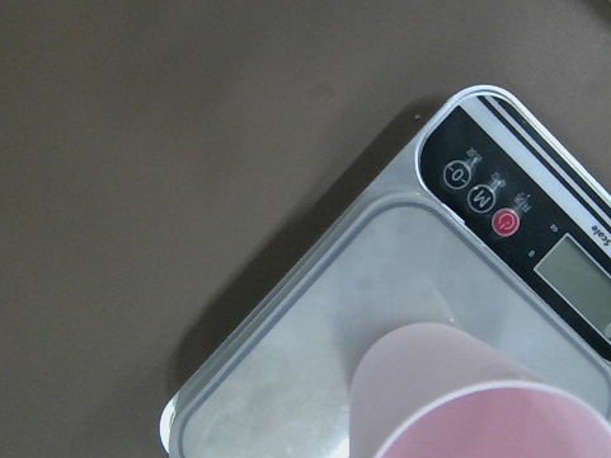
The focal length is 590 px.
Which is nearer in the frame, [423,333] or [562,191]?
[423,333]

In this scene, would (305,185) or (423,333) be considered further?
(305,185)

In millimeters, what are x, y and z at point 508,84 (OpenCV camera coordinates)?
(89, -63, 251)

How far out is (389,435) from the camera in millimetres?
158

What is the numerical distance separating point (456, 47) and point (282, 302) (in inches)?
5.11

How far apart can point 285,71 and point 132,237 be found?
9.5 cm

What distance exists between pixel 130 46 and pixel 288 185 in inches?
3.35

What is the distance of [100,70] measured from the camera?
9.56 inches

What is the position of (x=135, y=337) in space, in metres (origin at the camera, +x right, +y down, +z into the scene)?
(-0.073, 0.047, 0.263)

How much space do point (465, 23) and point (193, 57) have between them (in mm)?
115

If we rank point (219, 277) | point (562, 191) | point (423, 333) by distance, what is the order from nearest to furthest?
point (423, 333)
point (562, 191)
point (219, 277)

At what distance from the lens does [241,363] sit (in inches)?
9.03

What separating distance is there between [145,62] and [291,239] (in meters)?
0.094

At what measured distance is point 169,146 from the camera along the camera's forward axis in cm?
24.9

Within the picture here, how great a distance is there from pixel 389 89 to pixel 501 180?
6.1cm

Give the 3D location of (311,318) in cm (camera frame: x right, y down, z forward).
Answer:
(0.3, 3.4, 22.8)

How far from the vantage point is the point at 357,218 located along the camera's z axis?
0.223 m

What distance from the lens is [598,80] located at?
0.826ft

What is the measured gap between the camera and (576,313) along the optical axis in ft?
0.819

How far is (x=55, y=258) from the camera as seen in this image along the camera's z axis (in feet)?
0.838

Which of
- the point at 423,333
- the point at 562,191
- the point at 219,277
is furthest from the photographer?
the point at 219,277

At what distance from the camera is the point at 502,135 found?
0.234 m
